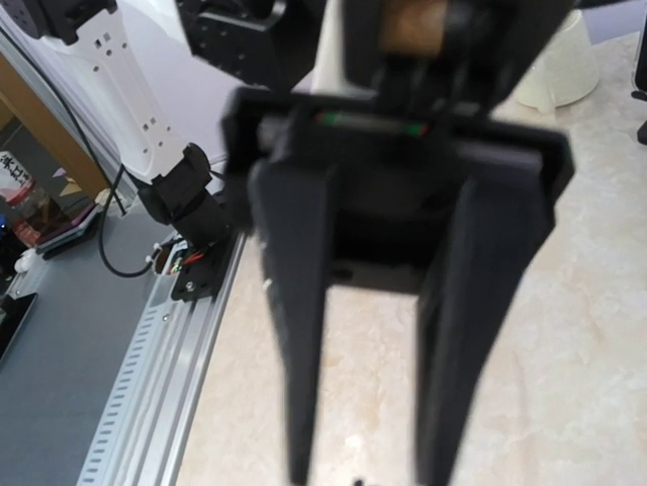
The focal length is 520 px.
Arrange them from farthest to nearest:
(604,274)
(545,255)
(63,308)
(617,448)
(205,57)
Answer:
(63,308)
(545,255)
(604,274)
(617,448)
(205,57)

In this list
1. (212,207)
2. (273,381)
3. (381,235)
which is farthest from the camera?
(212,207)

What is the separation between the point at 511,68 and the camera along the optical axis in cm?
9.0

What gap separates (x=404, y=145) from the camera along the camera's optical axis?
12.9 centimetres

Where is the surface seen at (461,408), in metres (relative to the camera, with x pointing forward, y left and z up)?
(0.115, -0.033, -0.039)

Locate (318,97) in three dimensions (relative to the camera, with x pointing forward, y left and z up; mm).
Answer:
(137, 0, 39)

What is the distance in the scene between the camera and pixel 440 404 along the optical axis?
0.115 m

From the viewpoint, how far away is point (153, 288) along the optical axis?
2.161ft

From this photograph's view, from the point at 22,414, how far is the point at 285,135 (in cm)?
65.3

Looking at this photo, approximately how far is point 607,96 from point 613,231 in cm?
19.9

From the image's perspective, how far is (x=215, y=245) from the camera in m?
0.642

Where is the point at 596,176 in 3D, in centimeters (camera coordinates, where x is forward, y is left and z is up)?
(43.9, -25.7, 6.1)

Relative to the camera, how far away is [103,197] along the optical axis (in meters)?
0.937

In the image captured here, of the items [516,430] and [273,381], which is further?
[273,381]

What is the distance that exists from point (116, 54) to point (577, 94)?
47.1cm

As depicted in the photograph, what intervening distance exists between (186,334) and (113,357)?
11.3cm

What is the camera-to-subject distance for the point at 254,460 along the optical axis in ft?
1.330

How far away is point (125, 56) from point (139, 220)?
0.424 m

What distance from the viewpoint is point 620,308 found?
34.5 cm

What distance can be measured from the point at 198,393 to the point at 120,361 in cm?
14.8

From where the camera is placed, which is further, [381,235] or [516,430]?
[516,430]

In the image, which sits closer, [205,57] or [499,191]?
[499,191]

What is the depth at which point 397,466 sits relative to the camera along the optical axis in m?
0.346
